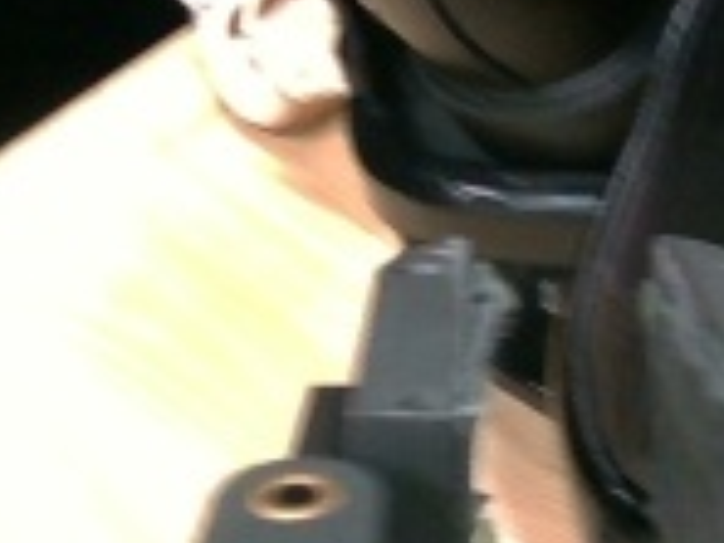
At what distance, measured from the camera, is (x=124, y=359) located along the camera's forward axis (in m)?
0.412

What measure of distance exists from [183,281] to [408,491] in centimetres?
36.2

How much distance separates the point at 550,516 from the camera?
0.313 m

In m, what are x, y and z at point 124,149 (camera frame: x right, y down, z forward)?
(-0.108, -0.057, 0.510)

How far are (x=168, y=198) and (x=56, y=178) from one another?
0.067m

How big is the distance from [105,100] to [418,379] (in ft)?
1.602

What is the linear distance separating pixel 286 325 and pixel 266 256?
4.1 centimetres

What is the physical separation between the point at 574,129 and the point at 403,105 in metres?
0.063

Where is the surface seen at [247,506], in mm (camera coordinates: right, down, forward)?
(-7, 15, 70)

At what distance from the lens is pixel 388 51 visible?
0.285m

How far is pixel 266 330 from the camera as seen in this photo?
0.401m

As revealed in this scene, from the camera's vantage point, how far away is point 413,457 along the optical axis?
78mm

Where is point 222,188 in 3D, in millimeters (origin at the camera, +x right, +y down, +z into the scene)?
(-58, -36, 468)

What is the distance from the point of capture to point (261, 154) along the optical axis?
1.564 ft

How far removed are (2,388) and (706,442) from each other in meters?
0.378

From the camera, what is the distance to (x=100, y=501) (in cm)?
36.8

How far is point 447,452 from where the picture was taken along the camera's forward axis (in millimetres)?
78

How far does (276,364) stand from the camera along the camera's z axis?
388 millimetres
